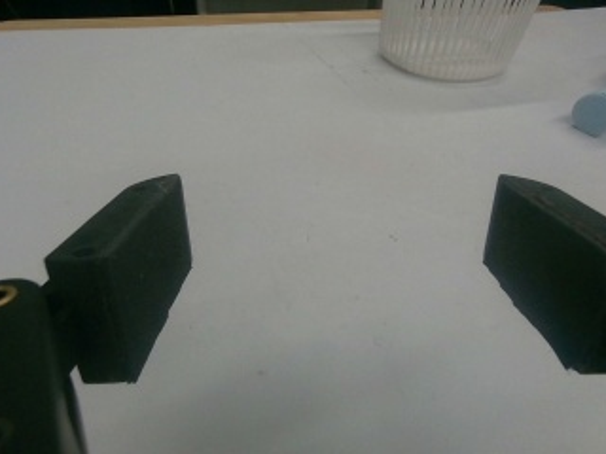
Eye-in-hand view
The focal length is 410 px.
<question>What distance is the point at (250,199) from the camera at, in mm?</question>
<answer>218 millimeters</answer>
<question>Quick check: how far is the point at (133,104) from the point at (523,296), in mm?</question>
<answer>271 millimeters</answer>
<question>whether the point at (332,222) is farther from the viewer than the point at (453,169)
Yes or no?</question>
<answer>No</answer>
